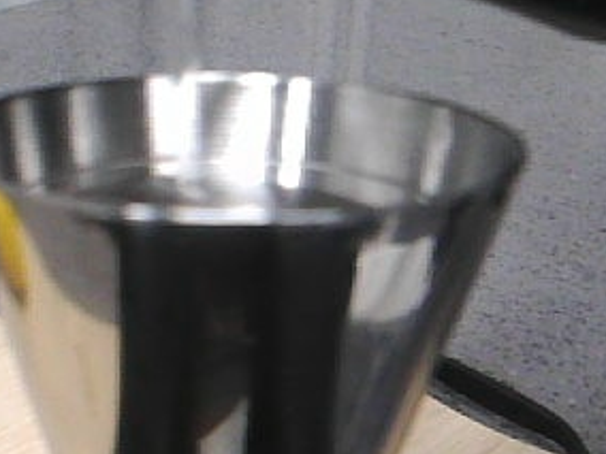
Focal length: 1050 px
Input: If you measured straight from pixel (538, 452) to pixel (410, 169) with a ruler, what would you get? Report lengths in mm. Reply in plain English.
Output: 241 millimeters or so.
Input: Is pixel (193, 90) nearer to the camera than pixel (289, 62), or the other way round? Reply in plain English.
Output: Pixel (193, 90), by the look of it.
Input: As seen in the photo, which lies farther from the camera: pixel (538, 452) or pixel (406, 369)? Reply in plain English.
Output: The farther one is pixel (538, 452).
